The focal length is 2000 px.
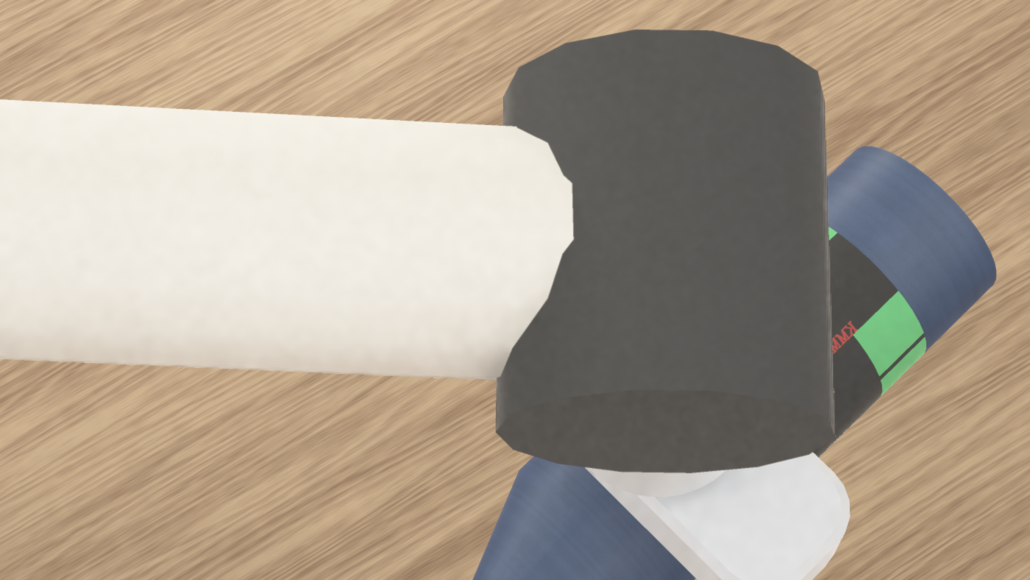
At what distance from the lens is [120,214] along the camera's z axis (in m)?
0.482

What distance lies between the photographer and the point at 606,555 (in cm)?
72.3

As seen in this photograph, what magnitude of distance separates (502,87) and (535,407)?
0.709 m

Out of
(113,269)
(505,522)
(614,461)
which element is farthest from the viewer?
(505,522)

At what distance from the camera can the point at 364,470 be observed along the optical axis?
1.108m

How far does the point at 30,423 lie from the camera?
1.117m

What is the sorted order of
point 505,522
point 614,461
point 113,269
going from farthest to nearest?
point 505,522, point 614,461, point 113,269

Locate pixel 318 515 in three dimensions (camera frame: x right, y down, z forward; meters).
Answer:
(-0.108, 0.124, 1.100)

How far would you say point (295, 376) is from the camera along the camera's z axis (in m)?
1.126

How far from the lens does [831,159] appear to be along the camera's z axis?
116.6cm

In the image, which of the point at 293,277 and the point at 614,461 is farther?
the point at 614,461

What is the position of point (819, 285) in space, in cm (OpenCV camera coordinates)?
(7.6, -0.1, 50.1)

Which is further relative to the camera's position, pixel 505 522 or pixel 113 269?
pixel 505 522

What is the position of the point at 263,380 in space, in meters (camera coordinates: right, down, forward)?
(-0.142, 0.051, 1.125)

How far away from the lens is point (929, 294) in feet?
2.477

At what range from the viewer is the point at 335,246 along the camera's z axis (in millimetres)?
486

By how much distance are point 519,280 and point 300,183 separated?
0.058m

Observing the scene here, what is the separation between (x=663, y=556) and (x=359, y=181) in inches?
11.22

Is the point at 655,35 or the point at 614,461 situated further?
the point at 614,461

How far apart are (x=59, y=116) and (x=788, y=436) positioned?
0.200 meters

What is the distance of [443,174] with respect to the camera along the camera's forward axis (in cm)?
49.3

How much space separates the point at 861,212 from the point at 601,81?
281mm

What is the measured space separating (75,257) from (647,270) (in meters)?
0.138
